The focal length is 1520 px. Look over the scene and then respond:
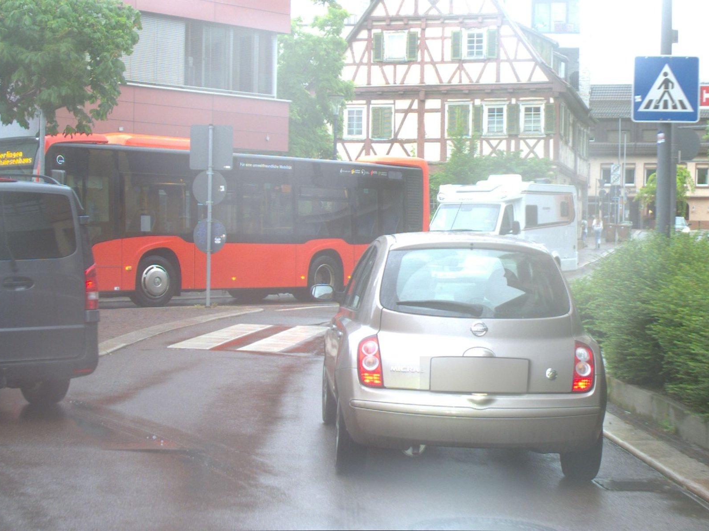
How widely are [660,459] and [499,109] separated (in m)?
49.7

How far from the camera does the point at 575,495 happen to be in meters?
8.75

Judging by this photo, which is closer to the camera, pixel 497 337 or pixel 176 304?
pixel 497 337

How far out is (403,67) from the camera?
198ft

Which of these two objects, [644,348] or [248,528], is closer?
[248,528]

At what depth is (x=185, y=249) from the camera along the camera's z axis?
89.3ft

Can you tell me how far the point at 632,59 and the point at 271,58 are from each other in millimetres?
23756

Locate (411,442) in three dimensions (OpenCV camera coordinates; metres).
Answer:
(0.33, 1.01, 8.73)

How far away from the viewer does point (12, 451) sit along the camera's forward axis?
10.5 metres

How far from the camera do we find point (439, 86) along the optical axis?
59.9 metres

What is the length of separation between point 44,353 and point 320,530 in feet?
13.7

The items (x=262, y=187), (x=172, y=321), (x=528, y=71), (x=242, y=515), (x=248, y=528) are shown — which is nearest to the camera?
(x=248, y=528)

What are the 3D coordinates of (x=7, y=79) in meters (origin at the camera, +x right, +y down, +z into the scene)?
(-4.58, -2.44, 20.03)

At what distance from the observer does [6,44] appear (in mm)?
19555

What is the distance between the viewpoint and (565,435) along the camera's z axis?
344 inches

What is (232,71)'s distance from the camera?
1404 inches

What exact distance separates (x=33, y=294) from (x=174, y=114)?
2306 cm

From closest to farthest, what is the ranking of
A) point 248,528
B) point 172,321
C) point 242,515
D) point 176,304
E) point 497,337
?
point 248,528
point 242,515
point 497,337
point 172,321
point 176,304

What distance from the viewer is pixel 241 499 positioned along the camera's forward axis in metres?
8.63

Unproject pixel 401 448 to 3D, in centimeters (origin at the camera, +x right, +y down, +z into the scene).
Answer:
(27, 104, 870)

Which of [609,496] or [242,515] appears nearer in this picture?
[242,515]

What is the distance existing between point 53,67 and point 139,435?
7.68m

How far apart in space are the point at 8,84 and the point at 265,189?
12275 mm
